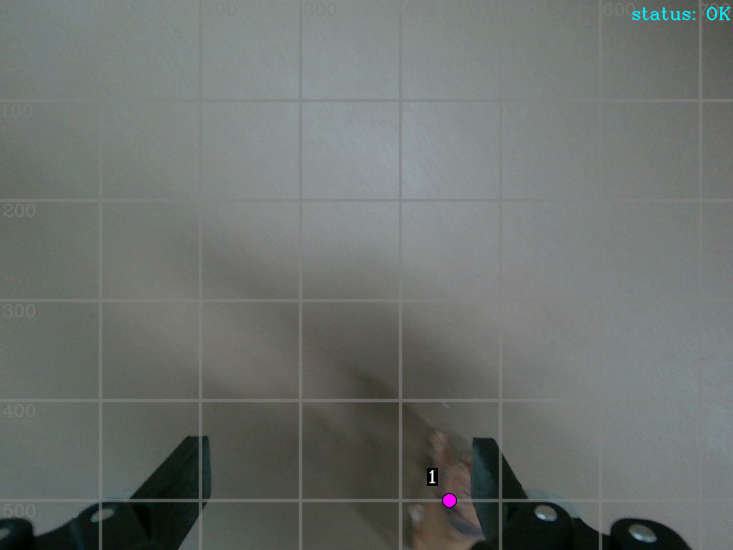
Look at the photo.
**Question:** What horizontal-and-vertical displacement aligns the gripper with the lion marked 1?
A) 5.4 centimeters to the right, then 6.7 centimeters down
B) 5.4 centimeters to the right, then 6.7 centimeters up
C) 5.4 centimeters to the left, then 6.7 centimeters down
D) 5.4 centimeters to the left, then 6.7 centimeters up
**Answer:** A

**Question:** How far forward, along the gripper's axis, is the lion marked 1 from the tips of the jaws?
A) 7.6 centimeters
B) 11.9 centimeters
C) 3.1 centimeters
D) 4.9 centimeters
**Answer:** A

